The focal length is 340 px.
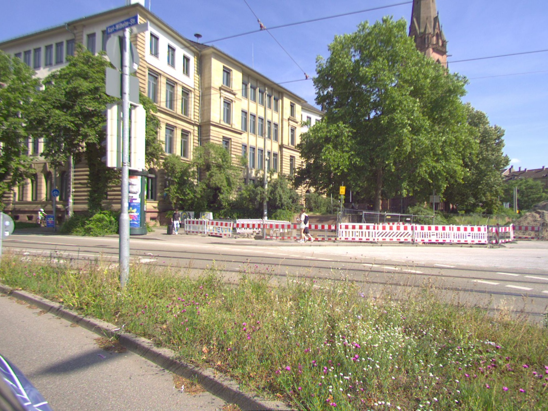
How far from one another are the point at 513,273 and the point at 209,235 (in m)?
18.0

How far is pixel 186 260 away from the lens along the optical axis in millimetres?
10826

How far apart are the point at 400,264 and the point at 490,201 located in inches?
2617

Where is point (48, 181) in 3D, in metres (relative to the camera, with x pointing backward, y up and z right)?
(-35.92, 2.44, -23.21)

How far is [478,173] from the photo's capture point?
127 ft

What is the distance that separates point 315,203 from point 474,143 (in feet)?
82.0

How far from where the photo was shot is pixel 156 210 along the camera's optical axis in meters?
33.1

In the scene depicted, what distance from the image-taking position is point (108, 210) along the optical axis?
26.6 m

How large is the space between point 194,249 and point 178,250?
24.7 inches

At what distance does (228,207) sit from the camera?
99.9 feet

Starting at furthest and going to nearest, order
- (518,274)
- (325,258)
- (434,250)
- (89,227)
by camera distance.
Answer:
(89,227)
(434,250)
(325,258)
(518,274)

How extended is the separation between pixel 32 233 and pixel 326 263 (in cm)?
2528

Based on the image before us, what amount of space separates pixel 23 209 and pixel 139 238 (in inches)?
907

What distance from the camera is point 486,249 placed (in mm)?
16941

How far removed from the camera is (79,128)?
2135 centimetres

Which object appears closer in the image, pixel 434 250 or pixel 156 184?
pixel 434 250

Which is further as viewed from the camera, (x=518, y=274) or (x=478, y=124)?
(x=478, y=124)

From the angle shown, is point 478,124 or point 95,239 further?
point 478,124

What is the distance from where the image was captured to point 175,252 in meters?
13.5

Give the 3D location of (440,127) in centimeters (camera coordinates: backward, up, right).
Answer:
(-3805, 851, 1881)

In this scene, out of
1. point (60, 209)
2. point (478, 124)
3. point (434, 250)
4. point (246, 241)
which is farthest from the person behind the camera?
point (478, 124)

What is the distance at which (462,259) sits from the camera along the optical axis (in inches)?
467

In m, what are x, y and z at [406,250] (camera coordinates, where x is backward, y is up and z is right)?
(-15.90, -2.07, 6.24)
